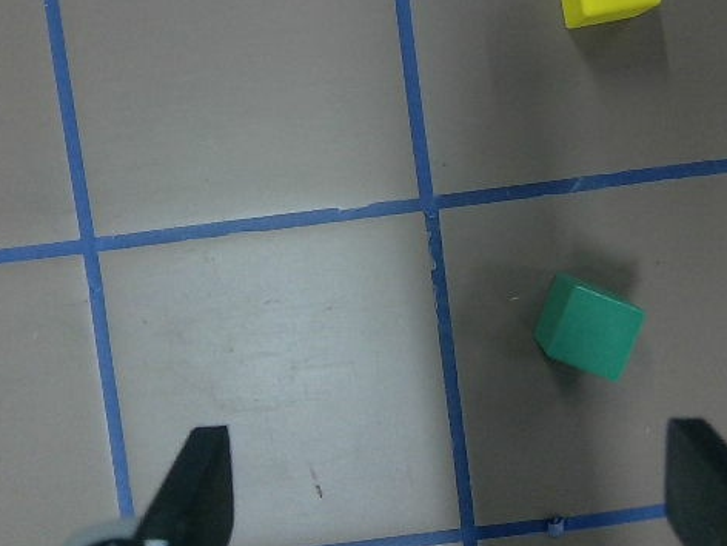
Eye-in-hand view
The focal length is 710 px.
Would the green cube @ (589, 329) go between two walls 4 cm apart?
Nope
